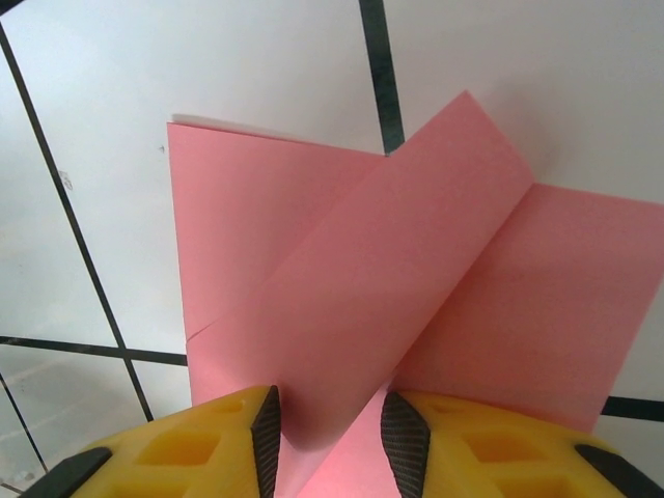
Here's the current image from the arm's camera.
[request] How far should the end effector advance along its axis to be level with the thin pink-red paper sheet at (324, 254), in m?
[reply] Still 0.005 m.
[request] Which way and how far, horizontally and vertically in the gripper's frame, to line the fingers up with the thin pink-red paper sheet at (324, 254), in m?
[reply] You'd move 0.004 m to the left and 0.036 m up.
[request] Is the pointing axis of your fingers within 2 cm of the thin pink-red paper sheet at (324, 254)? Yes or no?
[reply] No.
